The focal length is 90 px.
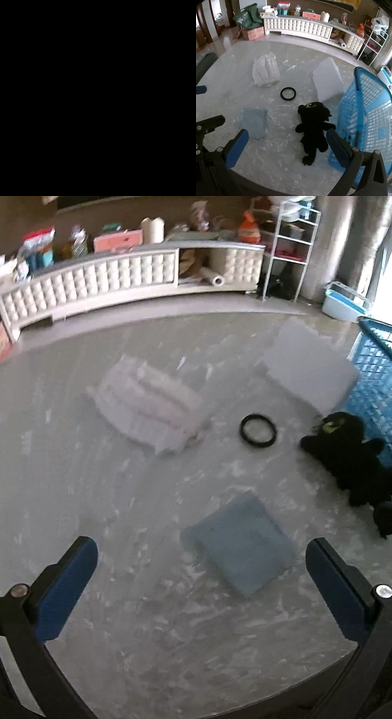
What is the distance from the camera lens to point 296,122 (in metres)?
0.237

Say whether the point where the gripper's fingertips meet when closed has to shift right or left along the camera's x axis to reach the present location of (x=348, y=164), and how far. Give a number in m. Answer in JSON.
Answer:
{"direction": "right", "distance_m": 0.054}

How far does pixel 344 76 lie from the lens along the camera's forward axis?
0.349 meters

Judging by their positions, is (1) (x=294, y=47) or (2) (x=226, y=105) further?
(1) (x=294, y=47)

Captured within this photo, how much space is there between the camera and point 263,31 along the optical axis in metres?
1.260

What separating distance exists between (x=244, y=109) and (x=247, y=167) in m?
0.167

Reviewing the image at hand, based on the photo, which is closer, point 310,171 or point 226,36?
point 310,171

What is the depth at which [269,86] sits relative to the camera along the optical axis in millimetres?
284

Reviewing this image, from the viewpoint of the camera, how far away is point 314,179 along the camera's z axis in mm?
162

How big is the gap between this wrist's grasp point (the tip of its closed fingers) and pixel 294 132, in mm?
105

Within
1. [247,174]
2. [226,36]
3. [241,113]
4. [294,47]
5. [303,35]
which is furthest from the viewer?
[226,36]

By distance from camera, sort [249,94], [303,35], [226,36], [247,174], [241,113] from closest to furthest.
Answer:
1. [247,174]
2. [241,113]
3. [249,94]
4. [303,35]
5. [226,36]

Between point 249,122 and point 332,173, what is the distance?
0.892ft

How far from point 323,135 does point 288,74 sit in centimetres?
22.4

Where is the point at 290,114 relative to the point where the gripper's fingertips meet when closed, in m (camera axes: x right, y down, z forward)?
(-0.001, 0.001, 0.119)

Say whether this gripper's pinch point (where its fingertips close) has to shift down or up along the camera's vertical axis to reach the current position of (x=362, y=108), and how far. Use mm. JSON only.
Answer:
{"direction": "up", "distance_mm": 27}

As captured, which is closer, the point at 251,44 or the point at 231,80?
the point at 231,80

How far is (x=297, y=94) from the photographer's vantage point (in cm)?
27.9

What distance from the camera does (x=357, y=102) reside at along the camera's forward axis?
14.4 cm

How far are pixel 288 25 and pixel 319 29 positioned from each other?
1.604ft

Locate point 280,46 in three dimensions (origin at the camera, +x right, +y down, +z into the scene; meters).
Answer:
(-0.063, -0.262, 0.414)

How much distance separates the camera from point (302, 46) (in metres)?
0.431

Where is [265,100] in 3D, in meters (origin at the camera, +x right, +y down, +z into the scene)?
(-0.083, 0.008, 0.259)

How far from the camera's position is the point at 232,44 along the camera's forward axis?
4.081 feet

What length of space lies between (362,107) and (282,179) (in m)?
0.236

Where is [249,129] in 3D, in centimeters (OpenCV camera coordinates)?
(-11.6, 8.2, 21.3)

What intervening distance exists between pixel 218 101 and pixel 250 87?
0.431ft
